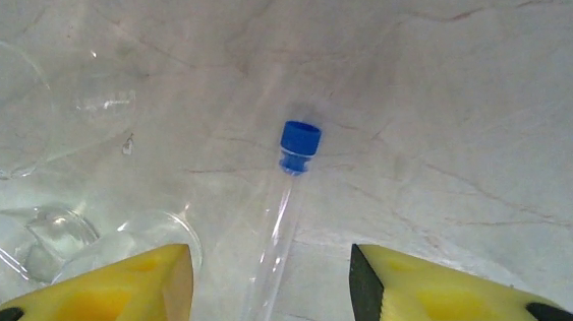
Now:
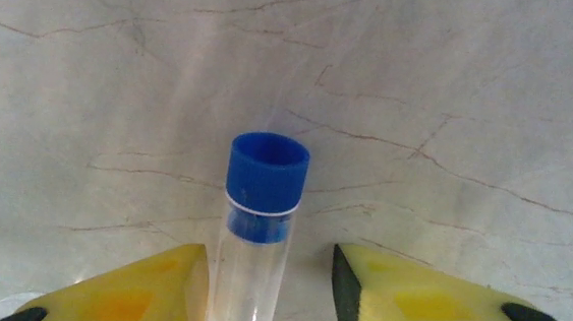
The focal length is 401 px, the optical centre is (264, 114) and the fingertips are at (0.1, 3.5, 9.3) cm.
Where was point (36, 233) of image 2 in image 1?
[170, 173]
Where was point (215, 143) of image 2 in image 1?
[276, 126]
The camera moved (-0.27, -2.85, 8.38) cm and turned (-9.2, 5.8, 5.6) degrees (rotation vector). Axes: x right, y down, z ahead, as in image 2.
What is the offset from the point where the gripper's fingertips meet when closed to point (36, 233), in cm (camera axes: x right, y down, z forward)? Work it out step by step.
Same point in image 1: (170, 173)
Lens distortion: small
Without the rotation = (170, 173) rotated by (9.2, -5.8, -5.6) degrees = (131, 120)
Shift in y = 120 − 233 = -113 px
Pixels from centre = 120 − 114 = 6 px
Depth = (focal length × move down − pixels from centre × move ahead) ÷ shift = (401 × (-2.85) − 6 × 8.38) ÷ (-113) = (-1142.85 − 50.28) ÷ (-113) = -1193.13 ÷ (-113) = 10.6 cm
Right of the camera ≈ -6.2 cm
Down from the camera ≈ 3.2 cm
From the fingertips = (right, down, depth) − fingertips = (-6.2, 3.2, 10.6) − (0.1, 3.5, 9.3) = (-6.3, -0.3, 1.3) cm
Between the fingers? no
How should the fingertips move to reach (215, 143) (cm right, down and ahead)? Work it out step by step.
Same point in image 1: (276, 126)
Lens distortion: small
Without the rotation = (276, 126) rotated by (9.2, -5.8, -5.6) degrees = (233, 62)
Shift in y = 62 − 143 = -81 px
Pixels from centre = 62 − 114 = -52 px
Depth = (focal length × move down − pixels from centre × move ahead) ÷ shift = (401 × (-2.85) − (-52) × 8.38) ÷ (-81) = (-1142.85 − (-435.76)) ÷ (-81) = -707.09 ÷ (-81) = 8.7 cm
Right of the camera = (x − centre x) × depth ÷ focal length = (215 − 264) × 8.7 ÷ 401 = -1.1 cm
Down from the camera = (y − centre y) × depth ÷ focal length = (143 − 114) × 8.7 ÷ 401 = 0.6 cm
From the fingertips = (right, down, depth) − fingertips = (-1.1, 0.6, 8.7) − (0.1, 3.5, 9.3) = (-1.2, -2.9, -0.6) cm
Between the fingers? no
